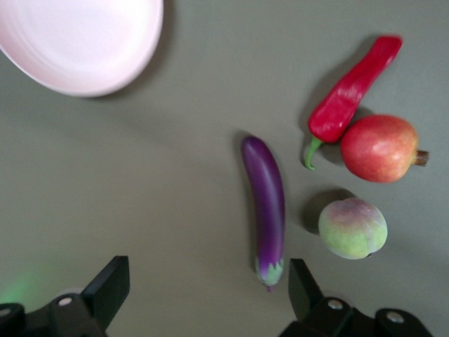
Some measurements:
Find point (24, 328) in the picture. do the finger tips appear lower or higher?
higher
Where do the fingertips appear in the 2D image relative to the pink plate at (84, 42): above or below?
below
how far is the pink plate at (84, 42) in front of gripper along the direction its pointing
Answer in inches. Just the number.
6.5
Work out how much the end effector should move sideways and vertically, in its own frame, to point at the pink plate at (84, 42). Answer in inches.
left: 6.1 and up: 7.8
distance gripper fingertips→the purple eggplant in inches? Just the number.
7.6
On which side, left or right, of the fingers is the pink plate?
left
